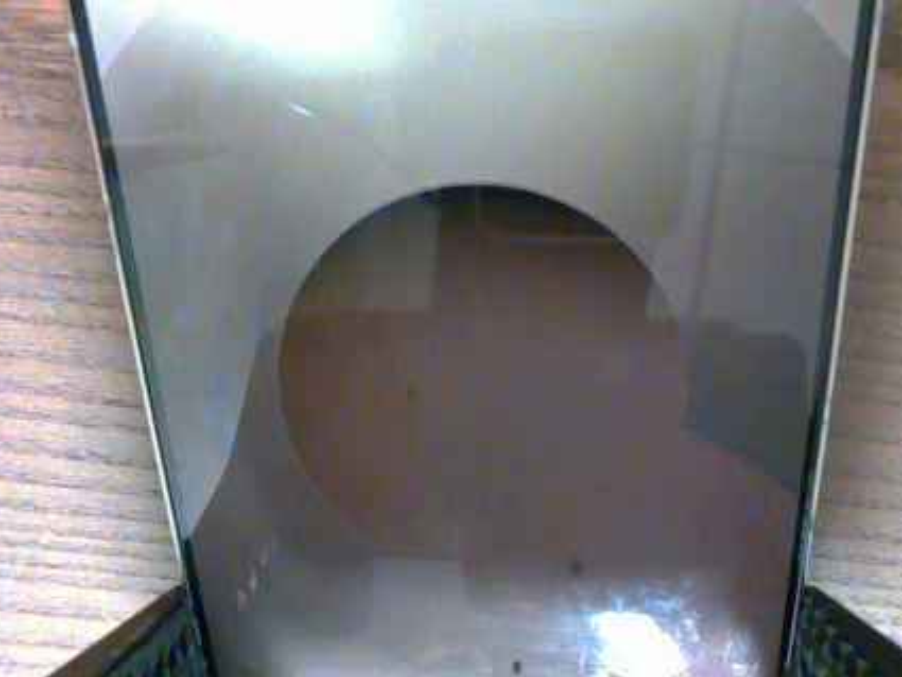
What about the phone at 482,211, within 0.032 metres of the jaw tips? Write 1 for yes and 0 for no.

0

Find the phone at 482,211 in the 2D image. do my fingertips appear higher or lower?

lower

